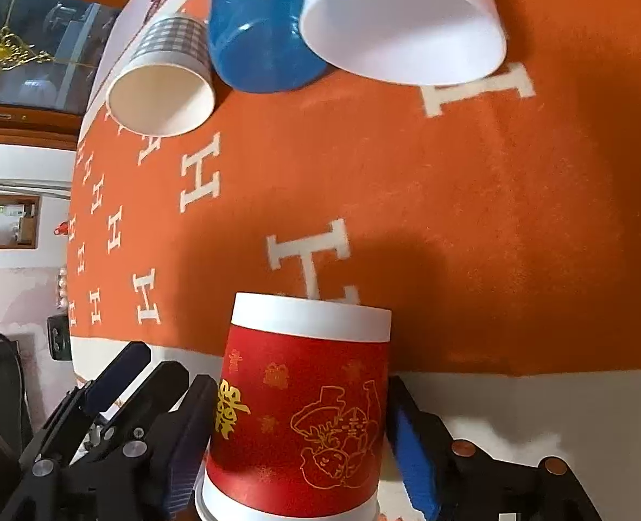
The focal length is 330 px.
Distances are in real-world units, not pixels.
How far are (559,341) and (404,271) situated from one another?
63 millimetres

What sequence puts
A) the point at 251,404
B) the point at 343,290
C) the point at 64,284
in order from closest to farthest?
the point at 251,404 → the point at 343,290 → the point at 64,284

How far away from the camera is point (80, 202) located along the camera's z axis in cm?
44.8

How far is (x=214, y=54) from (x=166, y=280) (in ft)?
0.546

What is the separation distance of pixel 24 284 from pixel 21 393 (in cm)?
55.7

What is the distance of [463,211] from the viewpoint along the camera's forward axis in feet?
0.363

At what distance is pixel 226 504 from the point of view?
0.076m

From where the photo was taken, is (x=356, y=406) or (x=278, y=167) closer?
(x=356, y=406)

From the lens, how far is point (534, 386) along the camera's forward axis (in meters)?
0.089

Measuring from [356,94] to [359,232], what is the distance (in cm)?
6.5

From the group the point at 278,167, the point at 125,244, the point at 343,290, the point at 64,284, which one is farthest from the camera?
the point at 64,284

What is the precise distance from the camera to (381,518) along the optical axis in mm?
116

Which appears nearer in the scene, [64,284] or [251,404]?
[251,404]

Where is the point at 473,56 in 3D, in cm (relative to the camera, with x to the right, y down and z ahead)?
(5.5, -7.4, 9.3)

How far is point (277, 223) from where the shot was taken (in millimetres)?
164

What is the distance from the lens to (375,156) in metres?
0.134

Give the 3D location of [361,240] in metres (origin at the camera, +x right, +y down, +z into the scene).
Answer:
(0.017, -0.008, 0.135)

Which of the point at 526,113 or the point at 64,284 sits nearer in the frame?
the point at 526,113

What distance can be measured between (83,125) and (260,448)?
0.719m

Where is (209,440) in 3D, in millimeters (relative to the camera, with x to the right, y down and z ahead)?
(-36, 58, 92)

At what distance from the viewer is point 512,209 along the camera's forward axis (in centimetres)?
10.0

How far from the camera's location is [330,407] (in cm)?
8.2

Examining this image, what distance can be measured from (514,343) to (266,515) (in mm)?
95
